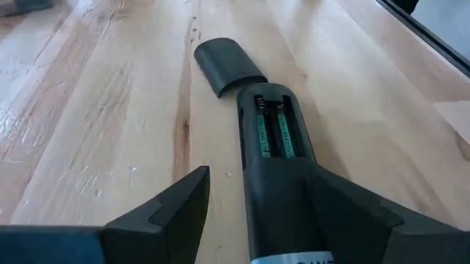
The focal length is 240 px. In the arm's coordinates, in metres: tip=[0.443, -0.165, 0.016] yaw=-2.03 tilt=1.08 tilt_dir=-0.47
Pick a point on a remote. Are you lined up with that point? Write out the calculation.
Remote: pixel (275, 169)
Spot straight below the gripper: (258, 178)
Offset right in the picture ≈ 0.008 m
Offset up in the picture ≈ 0.004 m
Picture right, in the arm's axes = (cos(yaw), sin(yaw)) = (cos(-2.03), sin(-2.03)) = (-0.443, -0.896)
Picture up, in the arm's axes = (-sin(yaw), cos(yaw)) = (0.896, -0.443)
Move = offset right × picture right + offset up × picture up = 0.008 × (-0.443, -0.896) + 0.004 × (0.896, -0.443) = (0.000, -0.009) m
Target = tip + move = (0.443, -0.165) + (0.000, -0.009) = (0.443, -0.174) m
Length of the move = √(0.000² + (-0.009)²) = 0.009 m
Lined up (within 0.02 m)? 0.009 < 0.02, so yes
